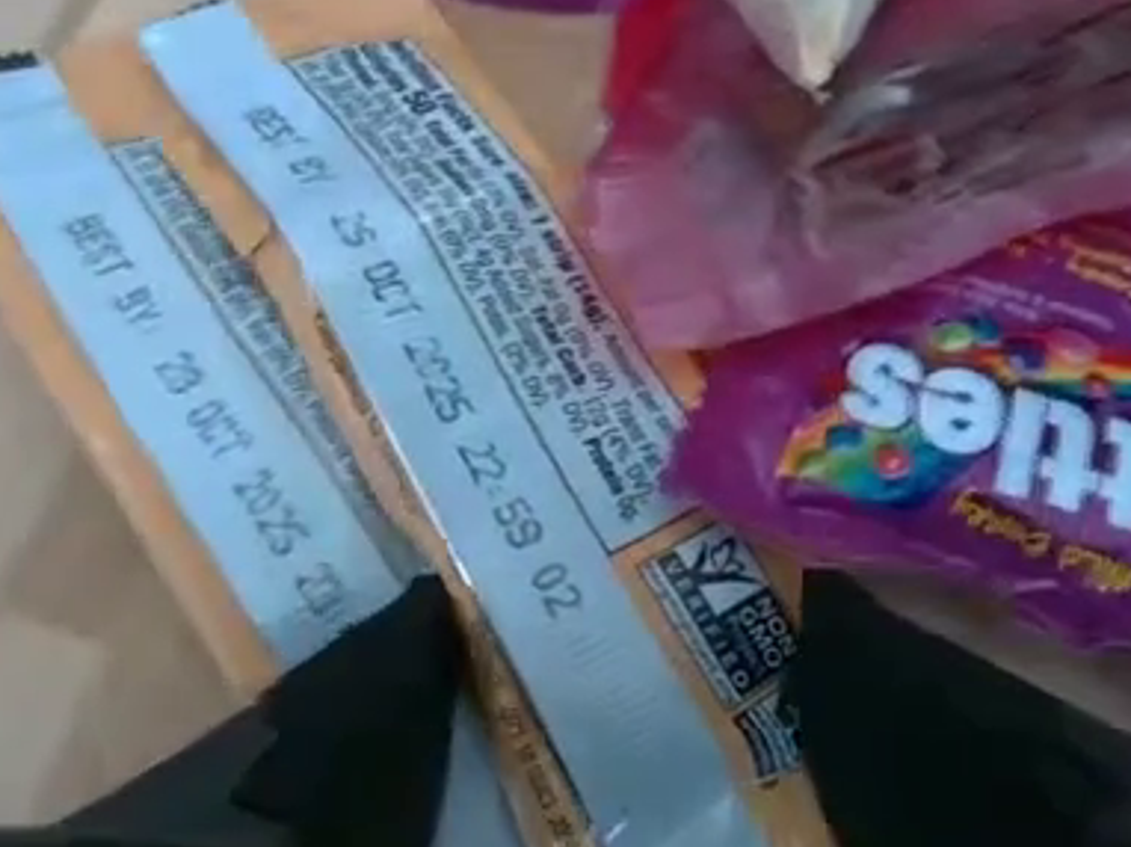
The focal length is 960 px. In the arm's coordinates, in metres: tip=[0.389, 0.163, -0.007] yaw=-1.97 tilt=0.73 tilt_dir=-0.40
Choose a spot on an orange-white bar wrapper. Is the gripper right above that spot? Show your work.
Orange-white bar wrapper: at (454, 487)
Spot straight below the gripper: (629, 621)
Gap right in the image ≈ -0.019 m
Gap up in the image ≈ 0.012 m
Image right, in the arm's axes = (cos(yaw), sin(yaw)) = (cos(-1.97), sin(-1.97)) = (-0.389, -0.921)
Image up, in the arm's axes = (-sin(yaw), cos(yaw)) = (0.921, -0.389)
Move = gap right × image right + gap up × image up = -0.019 × (-0.389, -0.921) + 0.012 × (0.921, -0.389) = (0.018, 0.013) m
New position = tip + move = (0.389, 0.163) + (0.018, 0.013) = (0.407, 0.176) m
Length of the move = √(0.018² + 0.013²) = 0.022 m
Lined up (within 0.02 m)? 0.022 ≥ 0.02, so no
